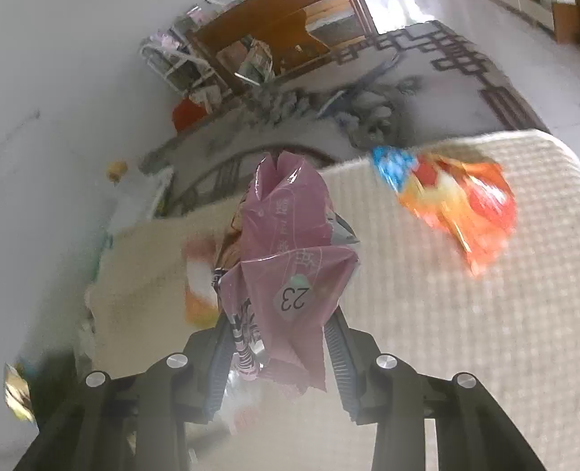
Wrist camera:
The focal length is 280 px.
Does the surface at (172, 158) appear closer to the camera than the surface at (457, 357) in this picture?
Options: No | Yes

No

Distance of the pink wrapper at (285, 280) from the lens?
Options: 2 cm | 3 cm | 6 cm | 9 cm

9 cm

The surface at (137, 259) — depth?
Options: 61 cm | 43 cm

43 cm

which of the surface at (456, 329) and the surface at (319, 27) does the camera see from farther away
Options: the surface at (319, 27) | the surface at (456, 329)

the surface at (319, 27)

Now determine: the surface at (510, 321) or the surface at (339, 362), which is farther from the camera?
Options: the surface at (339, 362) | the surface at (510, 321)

the surface at (510, 321)

